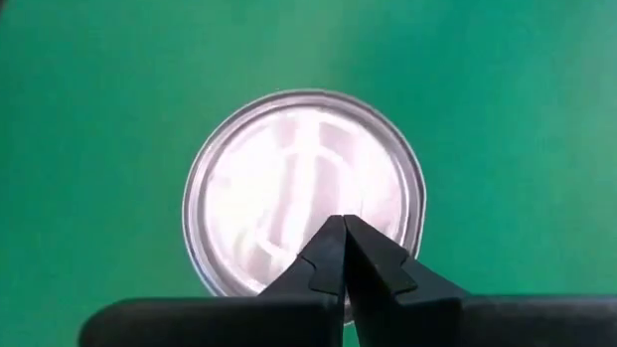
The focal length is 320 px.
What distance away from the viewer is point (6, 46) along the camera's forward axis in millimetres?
171

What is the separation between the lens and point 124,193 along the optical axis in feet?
0.47

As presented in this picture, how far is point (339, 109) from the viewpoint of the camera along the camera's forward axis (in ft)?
0.45

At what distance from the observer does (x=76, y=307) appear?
0.13m

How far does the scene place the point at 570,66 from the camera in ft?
0.46

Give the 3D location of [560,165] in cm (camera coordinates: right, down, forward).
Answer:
(10.4, -0.3, 12.8)

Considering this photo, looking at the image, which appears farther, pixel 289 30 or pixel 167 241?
pixel 289 30

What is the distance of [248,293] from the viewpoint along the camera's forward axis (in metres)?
0.12

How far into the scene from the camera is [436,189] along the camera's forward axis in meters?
0.13

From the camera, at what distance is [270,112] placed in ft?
0.46

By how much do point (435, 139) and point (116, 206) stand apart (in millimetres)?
140

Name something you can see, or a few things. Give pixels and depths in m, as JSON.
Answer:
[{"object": "silver tin", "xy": [303, 191], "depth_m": 0.131}]

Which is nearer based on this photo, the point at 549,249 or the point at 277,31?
the point at 549,249

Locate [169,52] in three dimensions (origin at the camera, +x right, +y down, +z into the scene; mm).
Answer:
(-69, -60, 160)

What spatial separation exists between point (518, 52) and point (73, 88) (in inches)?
8.35

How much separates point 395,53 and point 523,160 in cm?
7.2

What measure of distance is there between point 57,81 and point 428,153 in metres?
0.18

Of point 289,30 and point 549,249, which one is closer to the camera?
point 549,249
